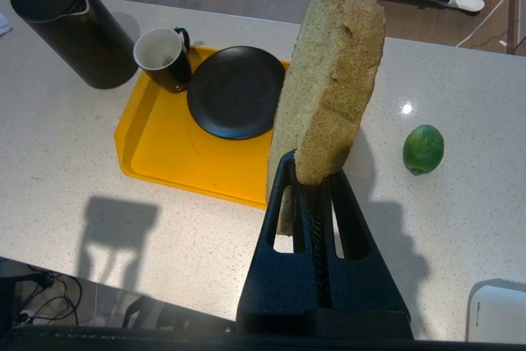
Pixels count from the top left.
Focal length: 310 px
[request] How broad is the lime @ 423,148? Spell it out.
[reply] sixty-three millimetres
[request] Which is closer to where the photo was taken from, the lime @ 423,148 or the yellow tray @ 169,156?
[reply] the lime
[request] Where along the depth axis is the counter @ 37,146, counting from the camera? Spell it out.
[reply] six hundred thirty-three millimetres
